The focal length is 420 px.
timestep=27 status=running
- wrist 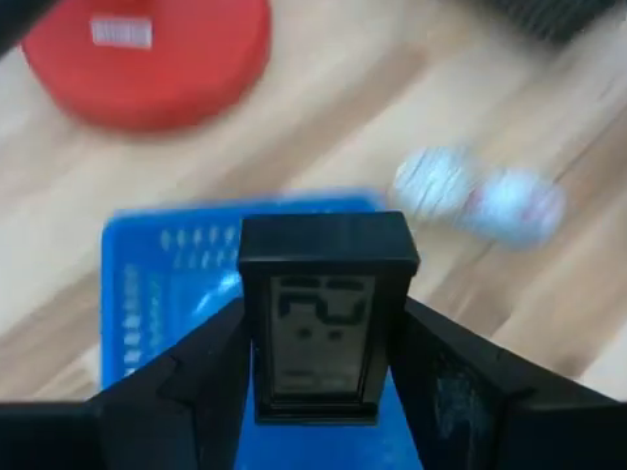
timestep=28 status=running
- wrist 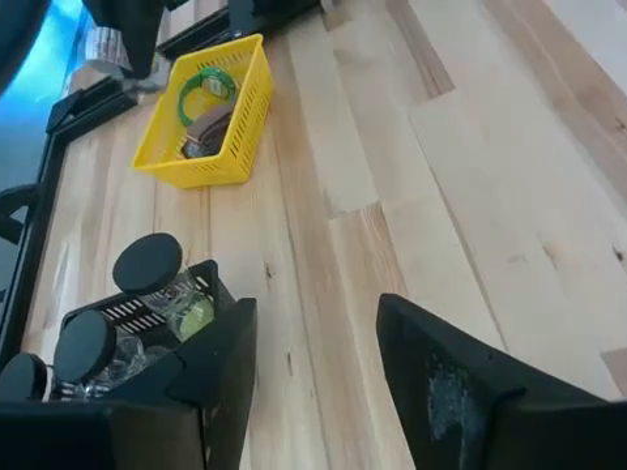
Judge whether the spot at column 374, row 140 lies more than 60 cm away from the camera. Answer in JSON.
{"answer": false}
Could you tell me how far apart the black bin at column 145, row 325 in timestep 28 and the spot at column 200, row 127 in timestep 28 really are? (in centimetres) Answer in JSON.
{"answer_cm": 19.3}
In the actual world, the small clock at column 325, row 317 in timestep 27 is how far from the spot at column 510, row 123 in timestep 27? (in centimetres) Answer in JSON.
{"answer_cm": 22.5}
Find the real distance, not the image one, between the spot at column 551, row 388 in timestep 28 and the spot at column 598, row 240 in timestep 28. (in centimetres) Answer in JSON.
{"answer_cm": 24.3}
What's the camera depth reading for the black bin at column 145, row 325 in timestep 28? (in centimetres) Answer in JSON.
{"answer_cm": 35.4}
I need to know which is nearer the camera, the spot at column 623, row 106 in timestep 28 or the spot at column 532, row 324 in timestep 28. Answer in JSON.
{"answer": "spot at column 532, row 324 in timestep 28"}
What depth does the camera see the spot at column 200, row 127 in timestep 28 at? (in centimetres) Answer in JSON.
{"answer_cm": 40.6}
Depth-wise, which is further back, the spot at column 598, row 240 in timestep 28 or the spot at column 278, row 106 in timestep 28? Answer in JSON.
{"answer": "spot at column 278, row 106 in timestep 28"}
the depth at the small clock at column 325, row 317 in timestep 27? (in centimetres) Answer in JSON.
{"answer_cm": 9.3}
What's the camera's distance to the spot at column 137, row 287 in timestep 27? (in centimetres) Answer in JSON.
{"answer_cm": 17.3}
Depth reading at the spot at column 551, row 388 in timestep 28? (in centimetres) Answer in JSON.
{"answer_cm": 6.3}
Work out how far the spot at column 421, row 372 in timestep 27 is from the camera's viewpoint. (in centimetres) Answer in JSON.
{"answer_cm": 8.4}
